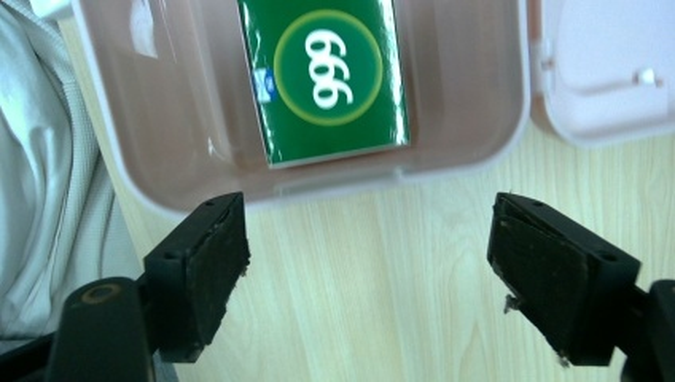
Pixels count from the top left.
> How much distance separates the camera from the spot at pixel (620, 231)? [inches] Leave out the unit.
11.5
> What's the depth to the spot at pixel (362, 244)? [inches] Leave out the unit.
10.9
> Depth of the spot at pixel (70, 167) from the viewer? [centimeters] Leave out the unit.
29.6
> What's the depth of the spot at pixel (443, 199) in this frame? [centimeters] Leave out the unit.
27.4
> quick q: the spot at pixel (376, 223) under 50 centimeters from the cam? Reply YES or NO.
YES
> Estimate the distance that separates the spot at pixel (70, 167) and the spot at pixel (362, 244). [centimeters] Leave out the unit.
25.9
